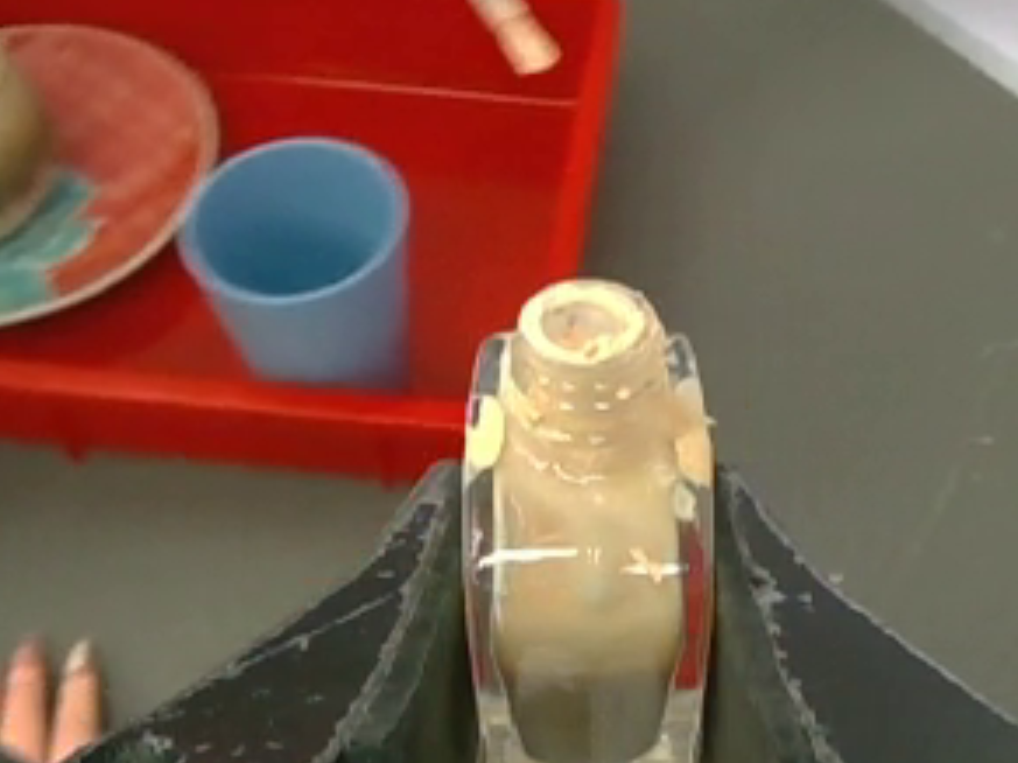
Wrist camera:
1. If your eyes travel up the frame, which of the blue cup or the bottle @ (589, 435) is the final one they meet?
the blue cup
2. To drag a selection box from the center of the blue cup to the center of the bottle @ (589, 435) in top-origin pixel coordinates, would the y displacement be positive or negative?
positive
3. Coming at the blue cup from the side opposite the bottle @ (589, 435): is that the right or left in the camera image?
left
4. To make the blue cup's bounding box enclose the bottle @ (589, 435) as well, do you extend it on the left or right side?
right
5. If a claw at its widest opening fit the red tray @ (372, 54) with no room to spare, could it pick up the blue cup?
yes
6. If someone said the bottle @ (589, 435) is nearer the camera than the blue cup, would they be right or wrong?
right
